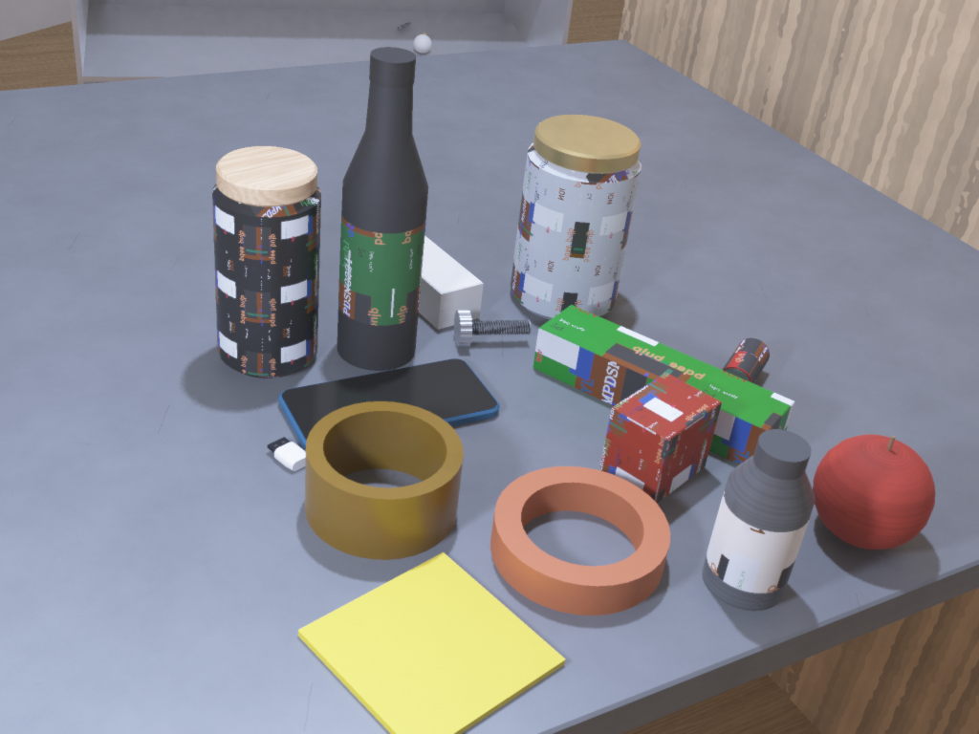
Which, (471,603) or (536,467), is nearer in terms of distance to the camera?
(471,603)

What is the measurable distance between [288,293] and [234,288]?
0.120 feet

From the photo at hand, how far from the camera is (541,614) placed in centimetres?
67.6

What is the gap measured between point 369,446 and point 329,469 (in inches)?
2.79

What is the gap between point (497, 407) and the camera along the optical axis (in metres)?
0.829

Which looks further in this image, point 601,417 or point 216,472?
point 601,417

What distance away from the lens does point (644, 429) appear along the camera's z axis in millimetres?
746

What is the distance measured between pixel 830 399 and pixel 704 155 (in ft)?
1.499

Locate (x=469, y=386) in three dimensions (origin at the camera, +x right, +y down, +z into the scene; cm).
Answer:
(-1.4, 1.4, 84.6)

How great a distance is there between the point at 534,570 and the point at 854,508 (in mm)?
207

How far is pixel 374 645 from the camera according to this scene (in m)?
0.638

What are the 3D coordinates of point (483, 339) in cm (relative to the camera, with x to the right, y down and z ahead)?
(-0.5, -2.1, 91.5)

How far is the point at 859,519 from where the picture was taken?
719 millimetres

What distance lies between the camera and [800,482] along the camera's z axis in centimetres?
65.8

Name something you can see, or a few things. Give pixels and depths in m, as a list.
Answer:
- box [641,361]: 0.843 m
- plug [288,453]: 0.760 m

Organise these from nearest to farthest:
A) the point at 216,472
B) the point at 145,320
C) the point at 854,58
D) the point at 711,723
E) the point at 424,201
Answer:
the point at 216,472 → the point at 424,201 → the point at 145,320 → the point at 854,58 → the point at 711,723

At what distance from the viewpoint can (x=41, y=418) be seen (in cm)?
77.8

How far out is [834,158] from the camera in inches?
50.63
